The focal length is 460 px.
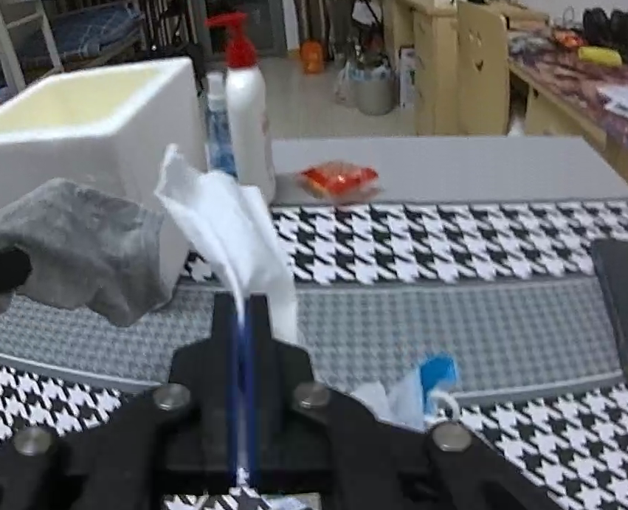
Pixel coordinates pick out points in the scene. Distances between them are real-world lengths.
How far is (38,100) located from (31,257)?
0.283m

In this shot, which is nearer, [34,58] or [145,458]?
[145,458]

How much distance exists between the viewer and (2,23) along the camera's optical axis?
4.503 feet

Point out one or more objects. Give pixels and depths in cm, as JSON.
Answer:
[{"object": "white pump bottle", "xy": [246, 125], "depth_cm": 41.1}, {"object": "white tissue", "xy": [231, 226], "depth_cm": 14.0}, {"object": "red snack packet", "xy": [339, 180], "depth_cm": 47.0}, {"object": "houndstooth cloth", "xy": [458, 235], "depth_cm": 42.4}]

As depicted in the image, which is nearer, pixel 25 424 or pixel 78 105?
pixel 25 424

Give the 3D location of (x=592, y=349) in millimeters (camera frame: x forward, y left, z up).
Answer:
(301, -220, -80)

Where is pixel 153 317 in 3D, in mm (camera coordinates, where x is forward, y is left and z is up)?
(351, 129, -54)

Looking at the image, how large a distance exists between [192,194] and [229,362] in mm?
69

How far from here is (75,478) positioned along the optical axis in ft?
0.208

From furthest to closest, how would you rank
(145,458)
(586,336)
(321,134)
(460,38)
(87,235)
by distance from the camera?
(321,134) > (460,38) > (586,336) > (87,235) > (145,458)

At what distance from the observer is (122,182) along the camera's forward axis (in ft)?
0.911

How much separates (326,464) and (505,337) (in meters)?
0.289

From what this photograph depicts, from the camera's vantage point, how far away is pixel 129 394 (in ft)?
0.948

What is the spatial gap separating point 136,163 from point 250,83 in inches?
6.26

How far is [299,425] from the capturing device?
83 mm

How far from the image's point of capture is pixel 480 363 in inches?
12.06

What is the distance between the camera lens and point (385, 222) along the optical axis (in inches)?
17.63

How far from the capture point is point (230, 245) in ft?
0.449
